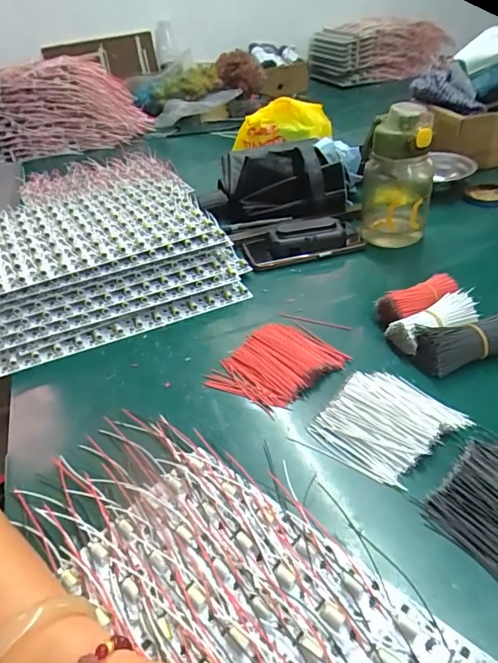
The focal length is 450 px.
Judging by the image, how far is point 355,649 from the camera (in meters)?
0.253

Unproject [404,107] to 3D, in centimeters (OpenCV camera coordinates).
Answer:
(18.2, -26.3, 52.5)

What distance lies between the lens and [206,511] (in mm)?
322

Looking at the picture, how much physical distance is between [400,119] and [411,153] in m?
0.049

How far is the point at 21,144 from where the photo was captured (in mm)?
1054

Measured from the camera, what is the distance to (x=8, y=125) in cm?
102.7

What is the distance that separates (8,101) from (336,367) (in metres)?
1.007

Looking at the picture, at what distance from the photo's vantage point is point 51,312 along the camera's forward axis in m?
0.491

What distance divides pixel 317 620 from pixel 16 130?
3.798ft

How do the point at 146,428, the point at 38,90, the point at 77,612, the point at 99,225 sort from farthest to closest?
the point at 38,90
the point at 99,225
the point at 146,428
the point at 77,612

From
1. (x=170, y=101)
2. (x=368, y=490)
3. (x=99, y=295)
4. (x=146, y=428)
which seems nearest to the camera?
(x=368, y=490)

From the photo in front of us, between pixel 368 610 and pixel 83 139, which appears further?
pixel 83 139

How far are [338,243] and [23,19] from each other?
916 millimetres

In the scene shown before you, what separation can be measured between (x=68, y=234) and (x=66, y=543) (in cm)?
38.9

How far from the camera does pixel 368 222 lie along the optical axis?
0.641m

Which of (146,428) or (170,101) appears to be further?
(170,101)

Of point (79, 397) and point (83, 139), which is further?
point (83, 139)

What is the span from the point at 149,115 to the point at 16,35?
32.8 centimetres

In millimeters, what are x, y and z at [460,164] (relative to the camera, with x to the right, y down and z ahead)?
(332, -262, 701)

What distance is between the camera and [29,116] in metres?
1.025

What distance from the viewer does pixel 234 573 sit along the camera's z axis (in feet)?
0.942

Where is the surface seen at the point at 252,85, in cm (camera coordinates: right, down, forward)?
(0.8, -59.7, 108.3)

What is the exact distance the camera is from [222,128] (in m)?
1.120
